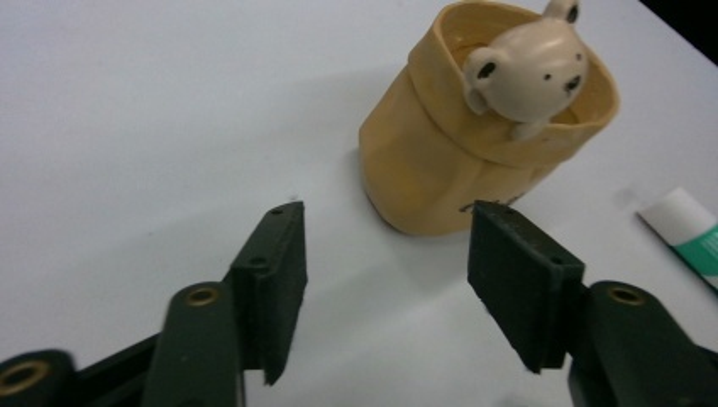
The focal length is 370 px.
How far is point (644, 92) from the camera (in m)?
0.309
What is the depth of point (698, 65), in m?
0.366
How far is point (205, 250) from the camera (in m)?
0.144
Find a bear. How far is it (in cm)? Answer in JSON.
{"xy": [524, 72], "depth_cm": 9.0}
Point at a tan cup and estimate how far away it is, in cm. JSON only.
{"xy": [444, 160], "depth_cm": 13.2}
